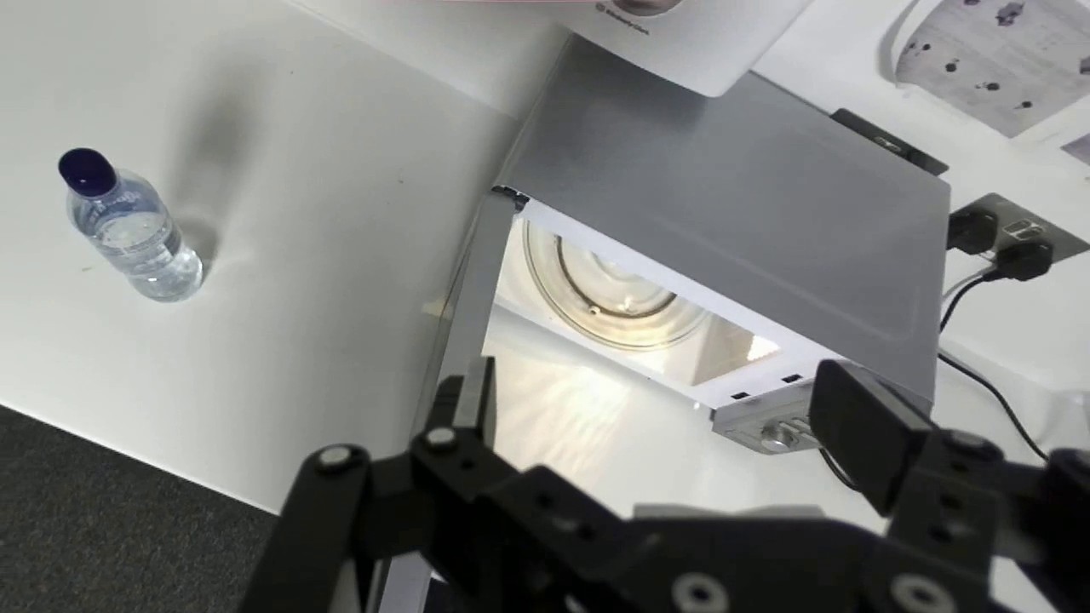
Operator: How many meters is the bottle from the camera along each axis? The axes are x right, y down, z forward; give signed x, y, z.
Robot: -0.331, -0.060, 0.487
